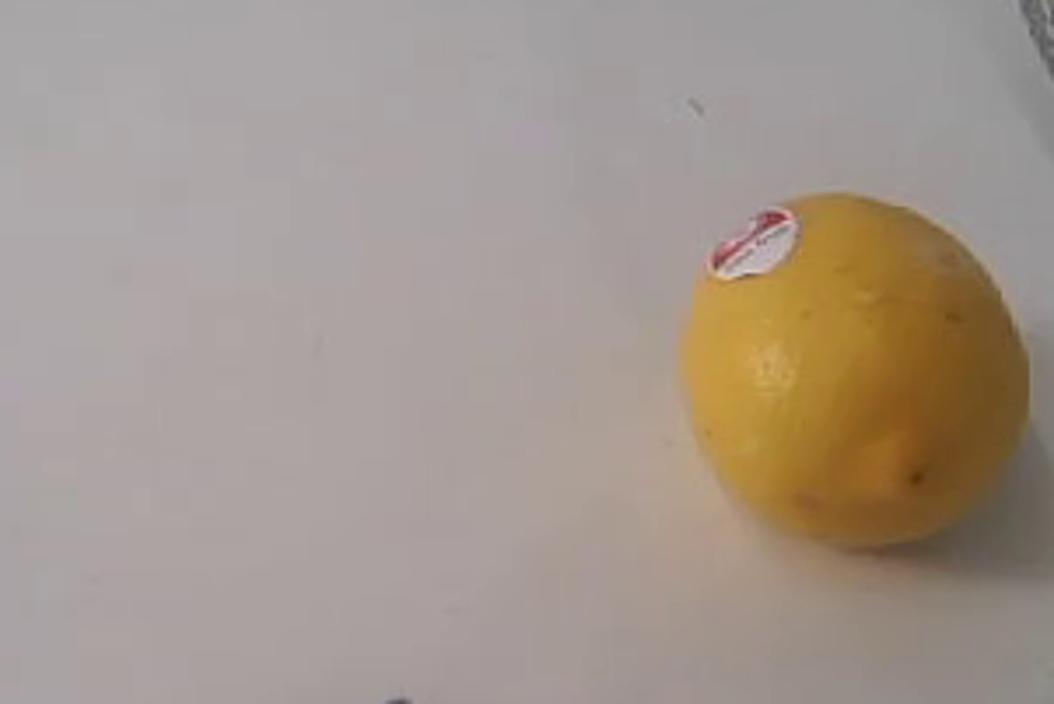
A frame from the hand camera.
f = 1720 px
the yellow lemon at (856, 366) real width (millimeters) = 53
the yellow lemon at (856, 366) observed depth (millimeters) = 266
